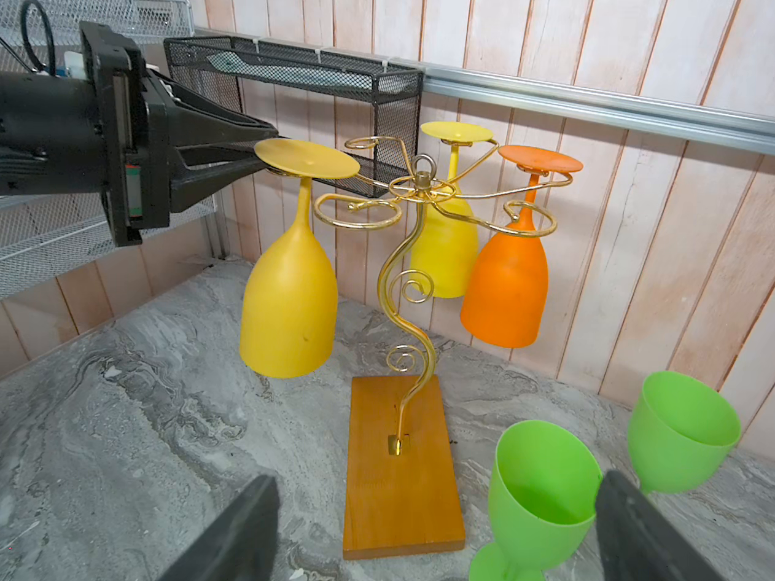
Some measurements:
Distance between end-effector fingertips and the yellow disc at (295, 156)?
10.2 in.
